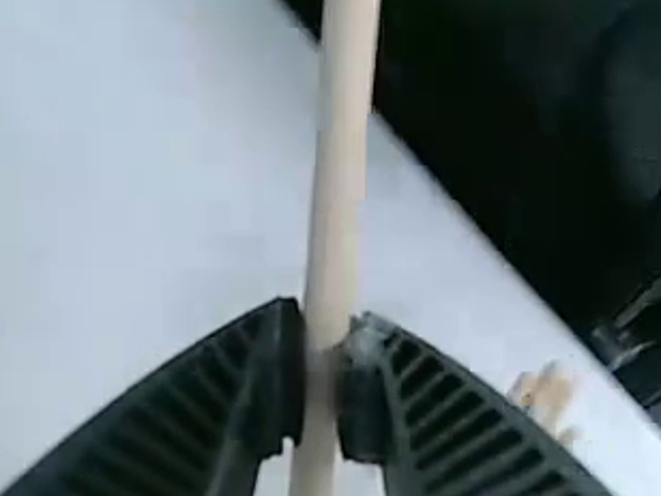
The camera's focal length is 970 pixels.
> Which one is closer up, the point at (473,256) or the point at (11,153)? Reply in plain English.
the point at (11,153)
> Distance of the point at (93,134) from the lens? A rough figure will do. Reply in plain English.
I'd estimate 19 in.
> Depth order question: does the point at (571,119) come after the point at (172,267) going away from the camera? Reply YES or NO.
YES
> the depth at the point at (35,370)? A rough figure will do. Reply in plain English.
That's 16 in.
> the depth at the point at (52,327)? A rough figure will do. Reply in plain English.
Depth: 17 in.
